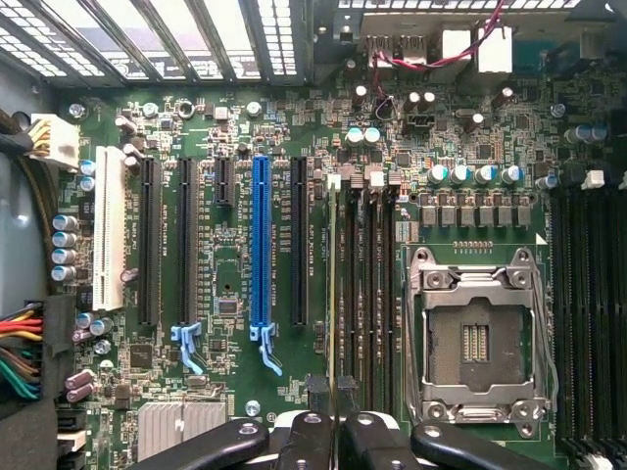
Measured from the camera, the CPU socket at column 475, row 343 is 20.9 cm away.
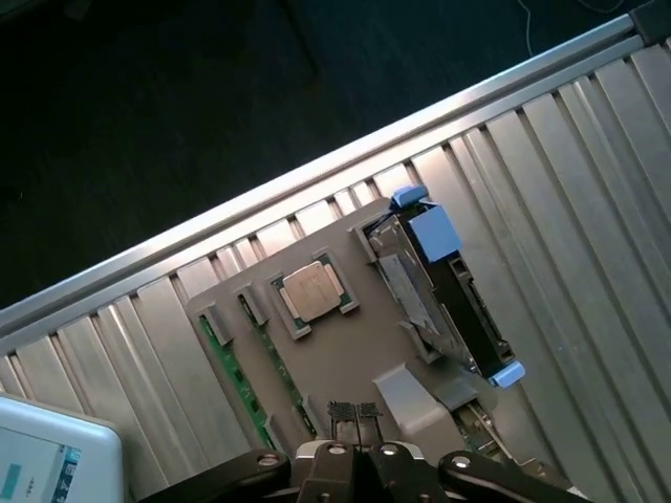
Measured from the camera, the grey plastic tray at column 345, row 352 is 36.5 cm away.
